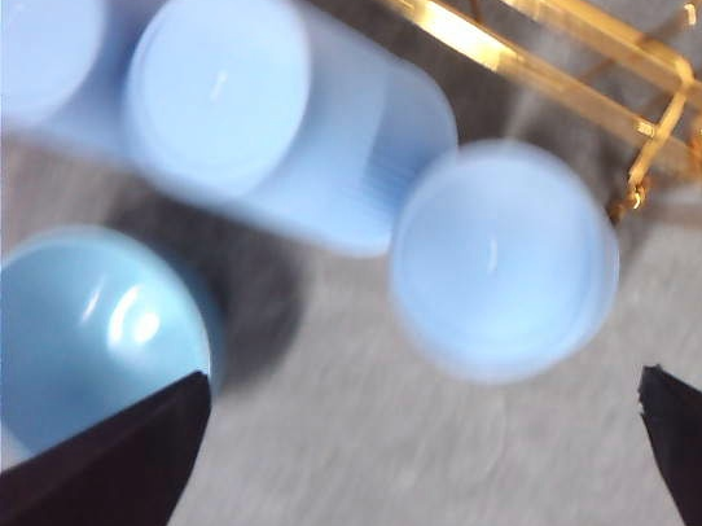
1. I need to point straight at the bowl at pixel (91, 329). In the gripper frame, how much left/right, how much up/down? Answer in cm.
Go 17.6 cm left and 8.0 cm down.
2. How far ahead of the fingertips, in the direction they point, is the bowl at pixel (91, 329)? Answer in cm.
Around 16.9 cm forward.
